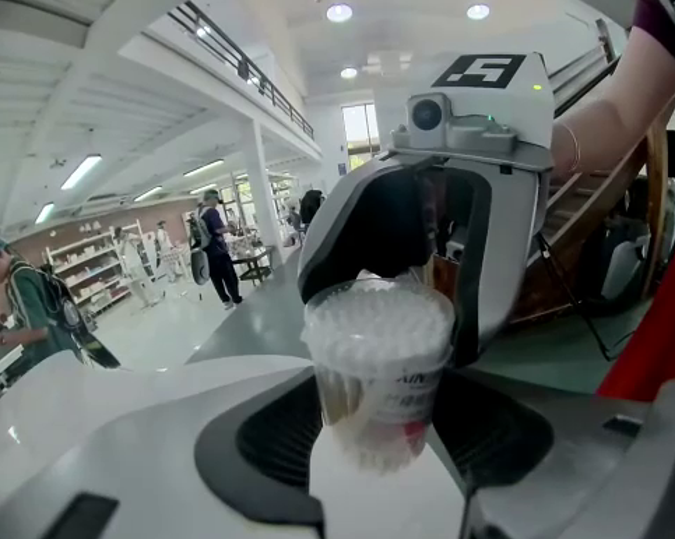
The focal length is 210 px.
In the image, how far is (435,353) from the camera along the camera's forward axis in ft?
0.195

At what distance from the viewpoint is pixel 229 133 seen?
347.7cm

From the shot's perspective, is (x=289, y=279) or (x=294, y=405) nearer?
(x=294, y=405)

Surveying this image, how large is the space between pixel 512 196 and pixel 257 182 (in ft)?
11.934

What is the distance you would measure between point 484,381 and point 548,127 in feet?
0.418

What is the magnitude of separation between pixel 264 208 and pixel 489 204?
11.878ft

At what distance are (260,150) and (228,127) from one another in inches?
40.29

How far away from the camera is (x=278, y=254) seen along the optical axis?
11.911 feet

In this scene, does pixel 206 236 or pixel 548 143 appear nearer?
pixel 548 143

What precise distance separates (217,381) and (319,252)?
0.273m

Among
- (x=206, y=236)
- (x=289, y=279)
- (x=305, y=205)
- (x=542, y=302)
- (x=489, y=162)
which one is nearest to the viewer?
(x=489, y=162)

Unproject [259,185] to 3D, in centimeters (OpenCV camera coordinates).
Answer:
(-126.3, -131.9, 318.8)

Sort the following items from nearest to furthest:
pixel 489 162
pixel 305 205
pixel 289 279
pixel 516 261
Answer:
pixel 516 261, pixel 489 162, pixel 289 279, pixel 305 205

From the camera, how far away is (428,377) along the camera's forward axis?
0.062 metres

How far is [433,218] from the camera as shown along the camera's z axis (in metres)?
0.126

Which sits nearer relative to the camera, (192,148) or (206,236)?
(206,236)

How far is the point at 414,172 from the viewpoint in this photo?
0.349ft

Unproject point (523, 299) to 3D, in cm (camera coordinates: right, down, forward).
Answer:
(107.9, 18.7, 94.4)

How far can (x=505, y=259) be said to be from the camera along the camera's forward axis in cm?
5.7

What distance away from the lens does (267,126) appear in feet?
10.715

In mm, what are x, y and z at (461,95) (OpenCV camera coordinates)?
(66, -100, 85)

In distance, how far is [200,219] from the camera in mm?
2363

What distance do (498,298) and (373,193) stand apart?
0.274 ft
